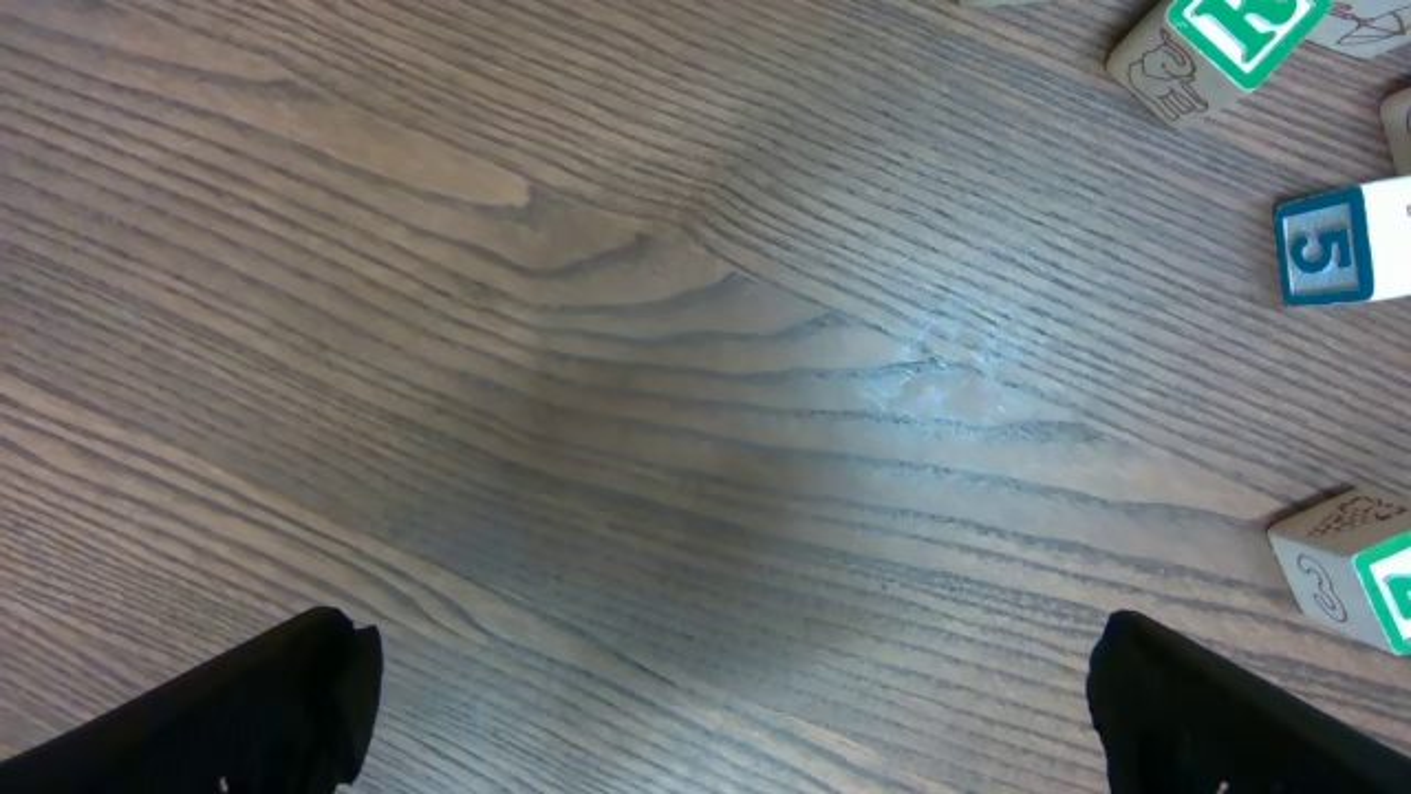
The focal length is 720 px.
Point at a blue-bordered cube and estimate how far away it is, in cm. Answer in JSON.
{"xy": [1339, 230], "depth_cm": 18.6}
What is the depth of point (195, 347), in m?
0.23
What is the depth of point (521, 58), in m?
0.22
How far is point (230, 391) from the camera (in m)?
0.23
